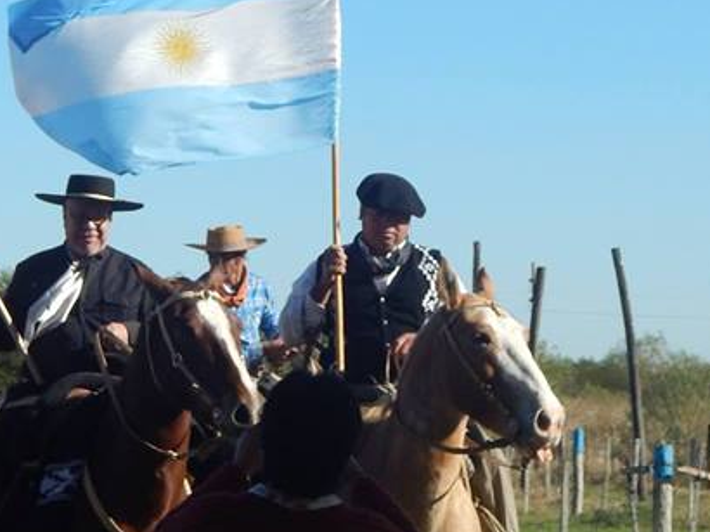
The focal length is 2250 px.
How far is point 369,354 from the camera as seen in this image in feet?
37.8

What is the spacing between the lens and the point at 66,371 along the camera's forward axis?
11.2m

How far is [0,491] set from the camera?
10320mm

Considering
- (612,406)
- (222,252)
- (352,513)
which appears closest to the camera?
(352,513)

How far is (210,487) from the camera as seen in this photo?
6.00 meters

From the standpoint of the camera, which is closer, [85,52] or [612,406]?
[85,52]

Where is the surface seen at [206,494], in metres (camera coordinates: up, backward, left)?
(-0.59, -5.81, 0.38)

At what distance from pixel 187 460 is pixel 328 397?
16.1 ft

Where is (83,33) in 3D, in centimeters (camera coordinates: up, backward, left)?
(125, -1206, 146)

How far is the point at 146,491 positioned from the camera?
9698mm

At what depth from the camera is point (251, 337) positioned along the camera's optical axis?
12.4 metres

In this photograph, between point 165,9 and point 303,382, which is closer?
point 303,382

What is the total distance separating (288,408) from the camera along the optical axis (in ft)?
18.0

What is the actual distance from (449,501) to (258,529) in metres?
4.65

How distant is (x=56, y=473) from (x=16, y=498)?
291mm

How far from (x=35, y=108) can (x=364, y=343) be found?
2.25 meters

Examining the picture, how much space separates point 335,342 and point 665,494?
1509cm

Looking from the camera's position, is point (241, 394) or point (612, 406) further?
point (612, 406)

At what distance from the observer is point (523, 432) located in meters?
9.52

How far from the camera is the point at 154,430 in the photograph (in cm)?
971

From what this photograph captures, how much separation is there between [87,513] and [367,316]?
2.23 metres

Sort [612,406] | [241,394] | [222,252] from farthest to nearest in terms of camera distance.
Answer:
[612,406] > [222,252] > [241,394]

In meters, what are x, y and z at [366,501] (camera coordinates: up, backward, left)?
(-0.62, -6.00, -0.03)
